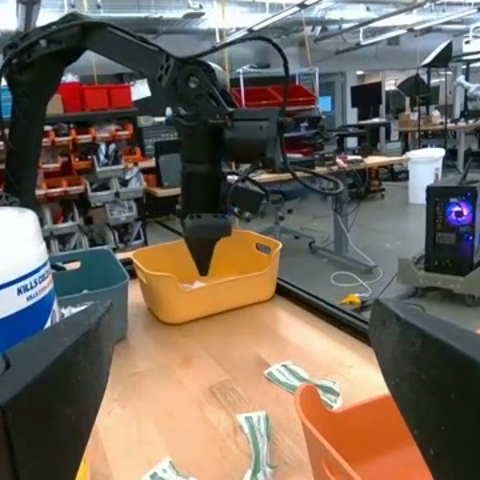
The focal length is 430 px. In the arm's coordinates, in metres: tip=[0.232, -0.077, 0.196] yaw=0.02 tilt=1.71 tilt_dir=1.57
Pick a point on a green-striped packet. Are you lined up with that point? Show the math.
Green-striped packet: pixel (284, 374)
Going straight down, the gripper lands: below the image
Error right in the image ≈ 0.056 m
Error up in the image ≈ 0.297 m
Image right, in the arm's axes = (cos(yaw), sin(yaw)) = (cos(0.02), sin(0.02)) = (1.000, 0.020)
Image up, in the arm's axes = (-sin(yaw), cos(yaw)) = (-0.020, 1.000)
Move = error right * image right + error up * image up = 0.056 * (1.000, 0.020) + 0.297 * (-0.020, 1.000) = (0.050, 0.298) m
Goal = tip + move = (0.232, -0.077) + (0.050, 0.298) = (0.282, 0.221) m
Length of the move = sqrt(0.050^2 + 0.298^2) = 0.302 m
Lined up (within 0.02 m)? 0.302 >= 0.02, so no
